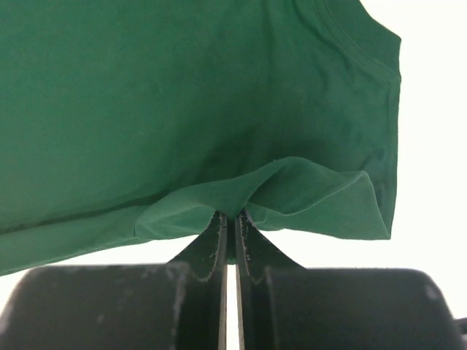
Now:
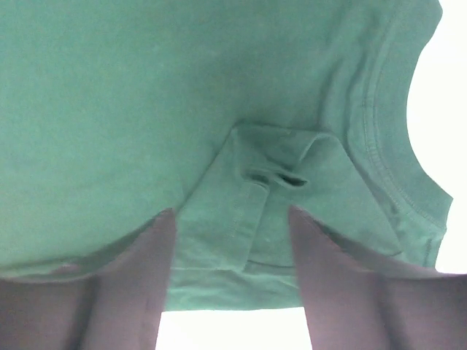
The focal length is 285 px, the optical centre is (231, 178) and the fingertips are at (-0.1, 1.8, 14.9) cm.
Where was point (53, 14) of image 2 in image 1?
out of view
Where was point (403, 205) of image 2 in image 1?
[354, 54]
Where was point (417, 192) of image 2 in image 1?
[365, 38]
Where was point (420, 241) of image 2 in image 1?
[379, 99]
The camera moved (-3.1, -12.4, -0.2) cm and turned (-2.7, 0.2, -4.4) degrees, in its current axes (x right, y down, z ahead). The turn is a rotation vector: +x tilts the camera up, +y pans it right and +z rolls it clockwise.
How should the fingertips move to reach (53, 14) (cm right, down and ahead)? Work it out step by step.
Match in image 1: out of view, so can't triangulate
Depth by eye ≈ 22.6 cm
Right of the camera ≈ -14.3 cm
Down from the camera ≈ -13.1 cm
Offset = (right, down, depth) - fingertips = (-14.3, -13.1, 22.6) - (-0.1, 1.8, 14.9) = (-14.2, -14.9, 7.7) cm
Between the fingers? no
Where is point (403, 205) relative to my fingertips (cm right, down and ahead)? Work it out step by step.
Match in image 1: (354, 54)
Lens distortion: small
Without the rotation = (354, 54) rotated by (2.7, -0.2, 4.4) degrees = (365, 48)
Disparity in y = 48 - 205 = -157 px
Pixels from centre = 48 - 178 = -130 px
Depth = (focal length * move down - pixels from centre * move ahead) / disparity = (285 * (-12.4) - (-130) * (-0.2)) / (-157) = (-3534 - 26) / (-157) = -3560 / (-157) = 22.7 cm
Right of the camera ≈ 13.9 cm
Down from the camera ≈ 2.2 cm
Offset = (right, down, depth) - fingertips = (13.9, 2.2, 22.7) - (-0.1, 1.8, 14.9) = (14.0, 0.4, 7.8) cm
Between the fingers? no
